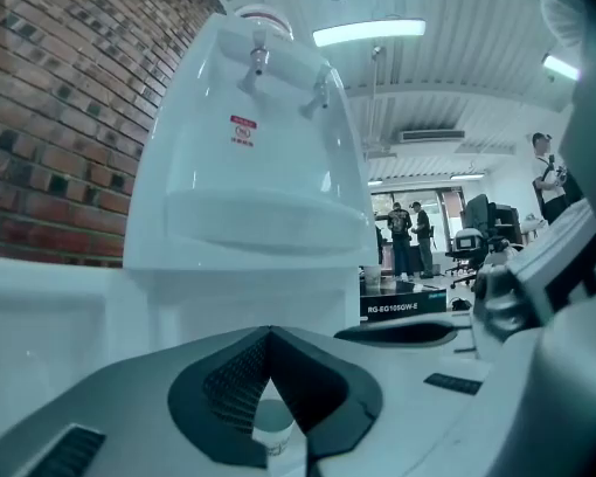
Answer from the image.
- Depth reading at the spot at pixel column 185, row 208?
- 10.4 cm
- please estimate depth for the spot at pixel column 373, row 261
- 23.8 cm
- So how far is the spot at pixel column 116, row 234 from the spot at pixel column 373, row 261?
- 58.6 cm
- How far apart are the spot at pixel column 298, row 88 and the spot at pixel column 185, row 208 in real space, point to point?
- 30.4 cm
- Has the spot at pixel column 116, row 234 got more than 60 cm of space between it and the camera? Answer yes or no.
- no
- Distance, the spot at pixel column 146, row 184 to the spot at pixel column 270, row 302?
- 16.2 cm
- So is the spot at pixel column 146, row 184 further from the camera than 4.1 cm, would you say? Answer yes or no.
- yes
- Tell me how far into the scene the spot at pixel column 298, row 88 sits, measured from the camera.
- 25.9 cm
